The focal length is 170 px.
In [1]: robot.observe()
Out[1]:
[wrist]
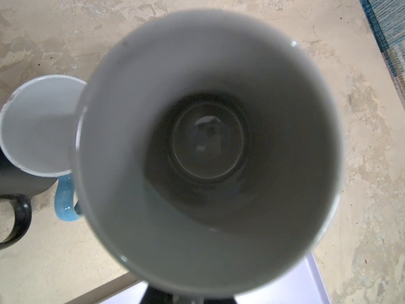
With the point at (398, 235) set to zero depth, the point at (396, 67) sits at 0.090m.
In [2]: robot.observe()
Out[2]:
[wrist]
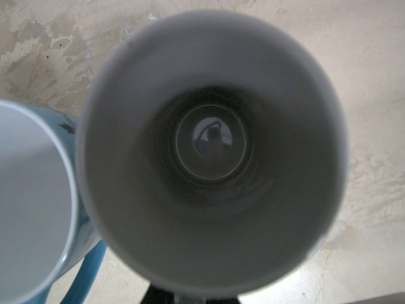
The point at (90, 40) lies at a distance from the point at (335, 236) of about 0.300m.
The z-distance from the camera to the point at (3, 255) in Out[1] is 0.200m.
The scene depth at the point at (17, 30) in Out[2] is 0.175m.
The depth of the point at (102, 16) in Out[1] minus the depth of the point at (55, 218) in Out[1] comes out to 0.045m.
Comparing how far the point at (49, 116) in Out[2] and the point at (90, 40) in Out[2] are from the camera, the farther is the point at (90, 40) in Out[2].
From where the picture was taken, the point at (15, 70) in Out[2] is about 0.176m away.
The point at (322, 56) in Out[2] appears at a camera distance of 0.159m.
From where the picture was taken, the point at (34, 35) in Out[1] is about 0.236m away.
